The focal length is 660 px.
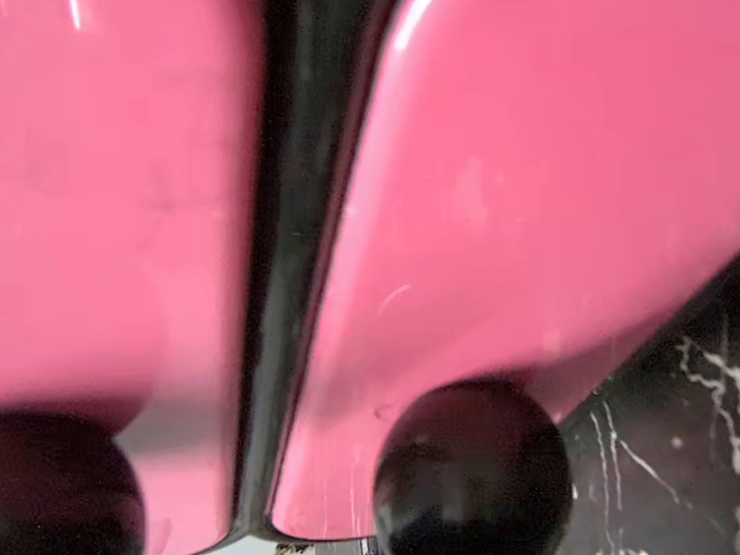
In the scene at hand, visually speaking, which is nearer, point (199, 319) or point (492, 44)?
point (492, 44)

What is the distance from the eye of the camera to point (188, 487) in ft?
0.381

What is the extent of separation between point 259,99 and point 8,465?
0.174 ft

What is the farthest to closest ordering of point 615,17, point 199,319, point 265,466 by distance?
point 265,466 → point 199,319 → point 615,17

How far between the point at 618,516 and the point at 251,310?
79 millimetres

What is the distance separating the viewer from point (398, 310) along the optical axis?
7.6 centimetres

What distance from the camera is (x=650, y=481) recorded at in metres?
0.107

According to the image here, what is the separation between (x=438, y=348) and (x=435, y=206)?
0.027 m

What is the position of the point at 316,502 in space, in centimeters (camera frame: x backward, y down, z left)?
(-12.7, 3.7, 0.8)

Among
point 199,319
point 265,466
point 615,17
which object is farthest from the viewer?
point 265,466

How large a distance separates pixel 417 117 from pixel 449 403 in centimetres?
4.4

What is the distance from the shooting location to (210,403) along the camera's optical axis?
0.093m

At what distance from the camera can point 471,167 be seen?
0.188 ft

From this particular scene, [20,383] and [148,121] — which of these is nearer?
[148,121]

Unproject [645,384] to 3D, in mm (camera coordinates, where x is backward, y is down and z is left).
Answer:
(-108, 18, -48)

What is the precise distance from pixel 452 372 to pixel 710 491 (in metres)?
0.043

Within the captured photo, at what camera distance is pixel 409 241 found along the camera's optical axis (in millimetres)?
66

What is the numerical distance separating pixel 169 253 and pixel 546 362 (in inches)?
1.91

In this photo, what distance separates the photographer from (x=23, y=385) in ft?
0.284

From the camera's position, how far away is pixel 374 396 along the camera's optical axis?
0.093 meters

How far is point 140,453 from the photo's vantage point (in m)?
0.104

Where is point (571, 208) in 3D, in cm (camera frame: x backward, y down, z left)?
(-6.2, -0.6, -2.0)

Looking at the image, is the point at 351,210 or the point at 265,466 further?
the point at 265,466
